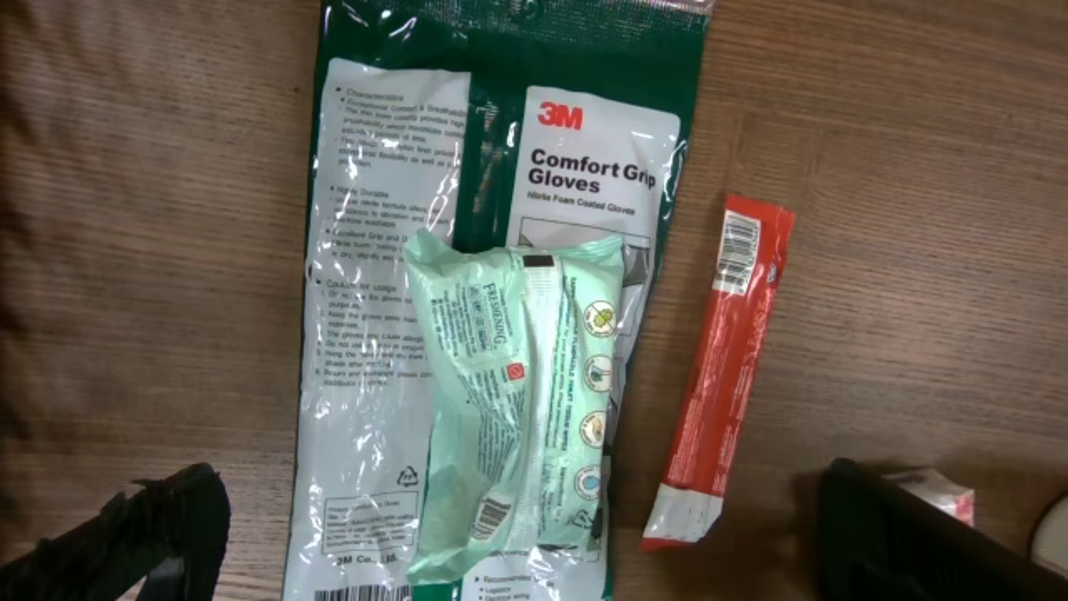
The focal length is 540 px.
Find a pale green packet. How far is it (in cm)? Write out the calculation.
Position in the image: (518, 306)
Edges: (514, 249), (516, 549)
Size in pixels = √((516 − 514)² + (549 − 249)²) = 300 px
True size ≈ 10.8 cm
Depth = focal length × true size / size in pixels = 540 × 10.8 / 300 = 19.4 cm
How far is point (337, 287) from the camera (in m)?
0.192
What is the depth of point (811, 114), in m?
0.225
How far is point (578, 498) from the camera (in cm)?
18.8
